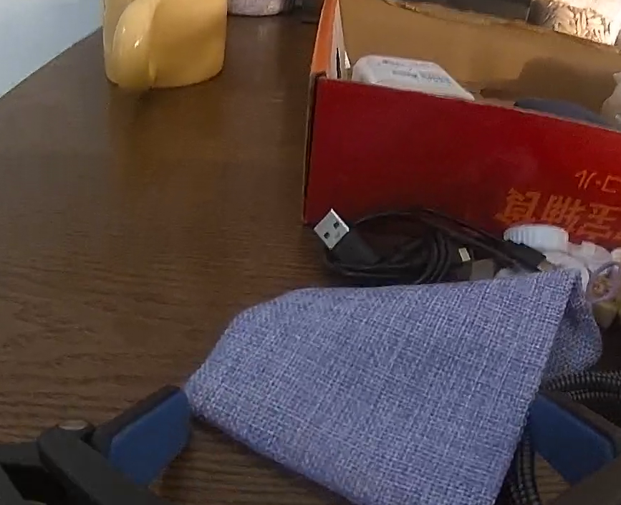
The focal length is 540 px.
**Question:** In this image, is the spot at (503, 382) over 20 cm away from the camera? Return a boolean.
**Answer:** False

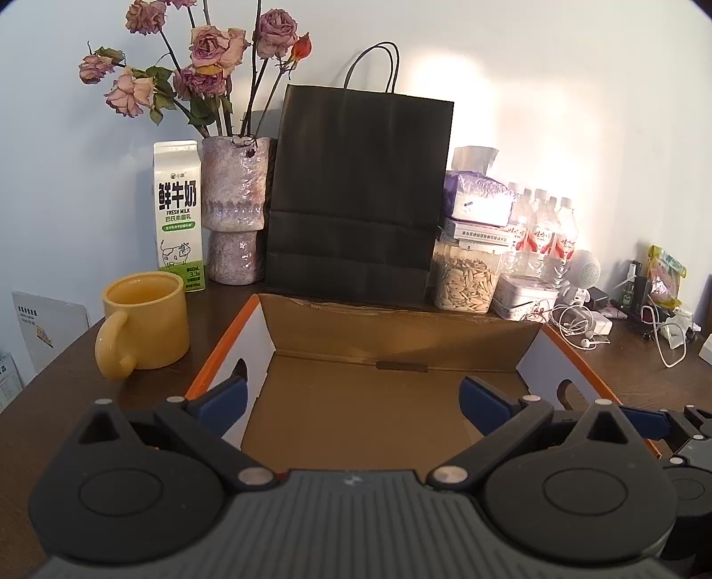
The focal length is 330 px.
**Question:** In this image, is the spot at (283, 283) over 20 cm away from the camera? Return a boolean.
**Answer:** True

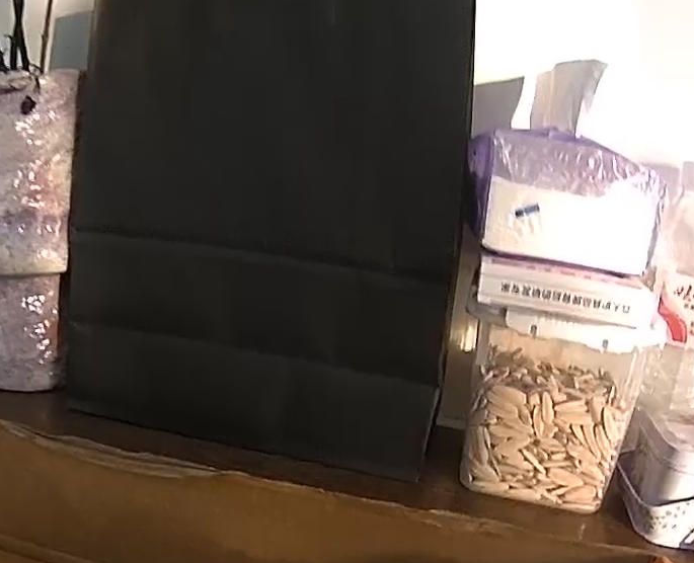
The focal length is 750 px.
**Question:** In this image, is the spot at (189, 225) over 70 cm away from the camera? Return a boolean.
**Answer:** False

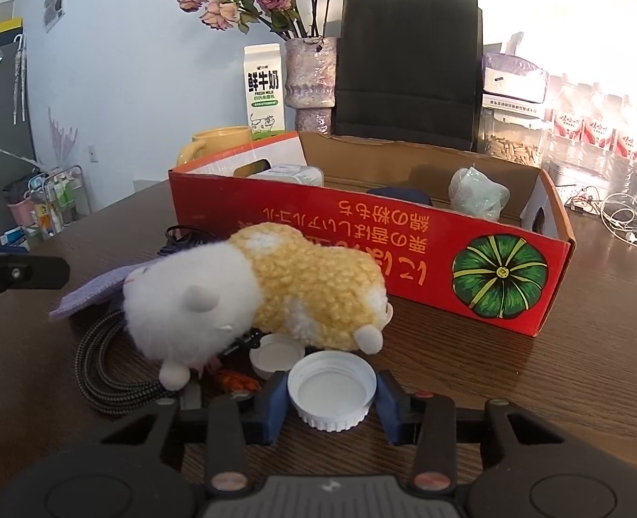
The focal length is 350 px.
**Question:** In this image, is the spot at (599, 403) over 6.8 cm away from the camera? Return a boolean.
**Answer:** True

